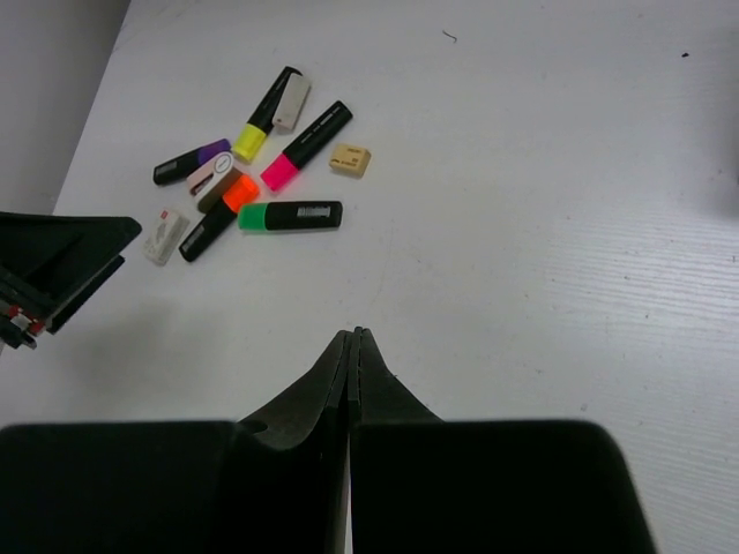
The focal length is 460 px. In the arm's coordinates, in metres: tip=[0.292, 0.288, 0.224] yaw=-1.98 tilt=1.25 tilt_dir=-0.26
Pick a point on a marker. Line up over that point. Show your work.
Marker: at (308, 143)
Going straight down, the gripper lands at: (484, 393)
Gap right in the image ≈ -0.134 m
Gap up in the image ≈ 0.231 m
Image right, in the arm's axes = (cos(yaw), sin(yaw)) = (cos(-1.98), sin(-1.98)) = (-0.398, -0.917)
Image up, in the arm's axes = (-sin(yaw), cos(yaw)) = (0.917, -0.398)
Move = gap right × image right + gap up × image up = -0.134 × (-0.398, -0.917) + 0.231 × (0.917, -0.398) = (0.265, 0.031) m
New position = tip + move = (0.292, 0.288) + (0.265, 0.031) = (0.557, 0.319) m
Length of the move = √(0.265² + 0.031²) = 0.267 m
Lined up before moving (within 0.02 m)? 0.267 ≥ 0.02, so no
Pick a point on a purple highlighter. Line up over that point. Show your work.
Purple highlighter: at (170, 172)
Going straight down, the gripper lands at: (484, 393)
Gap right in the image ≈ -0.312 m
Gap up in the image ≈ 0.249 m
Image right, in the arm's axes = (cos(yaw), sin(yaw)) = (cos(-1.98), sin(-1.98)) = (-0.398, -0.917)
Image up, in the arm's axes = (-sin(yaw), cos(yaw)) = (0.917, -0.398)
Move = gap right × image right + gap up × image up = -0.312 × (-0.398, -0.917) + 0.249 × (0.917, -0.398) = (0.353, 0.187) m
New position = tip + move = (0.292, 0.288) + (0.353, 0.187) = (0.645, 0.475) m
Length of the move = √(0.353² + 0.187²) = 0.399 m
Lined up before moving (within 0.02 m)? 0.399 ≥ 0.02, so no
